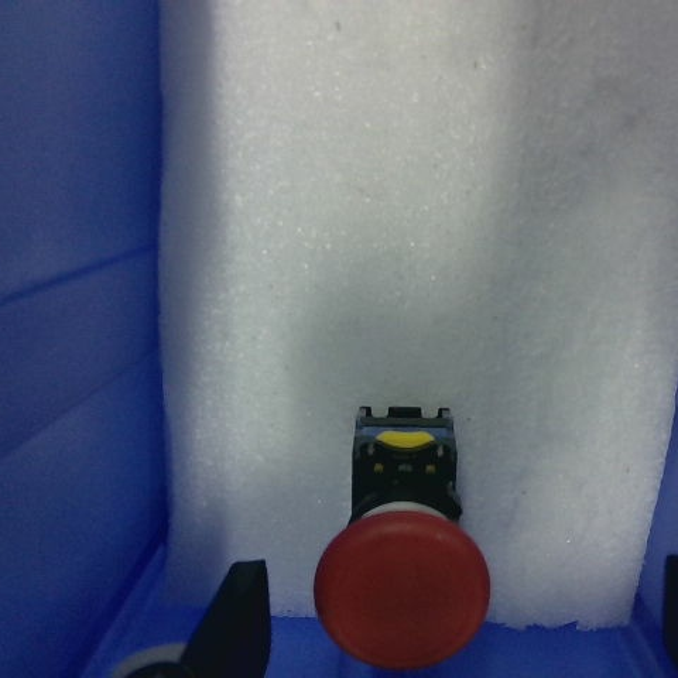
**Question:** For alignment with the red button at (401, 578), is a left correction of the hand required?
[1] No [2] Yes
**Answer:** 2

